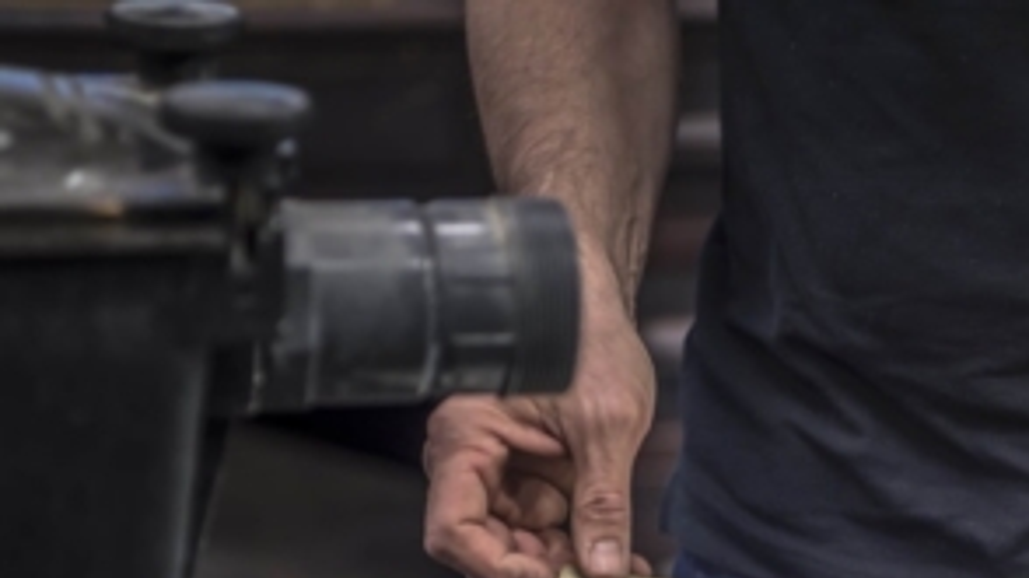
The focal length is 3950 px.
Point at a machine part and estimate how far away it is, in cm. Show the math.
Location: (421, 303)
Opposite edges: (278, 327), (575, 281)
Size in pixels = √((575 − 278)² + (327 − 281)²) = 301 px
Physical size ≈ 10.4 cm
Distance = focal length × physical size / size in pixels = 3950 × 10.4 / 301 = 136.5 cm
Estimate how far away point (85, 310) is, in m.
1.312
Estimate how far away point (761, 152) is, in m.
1.819
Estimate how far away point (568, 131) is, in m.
1.845
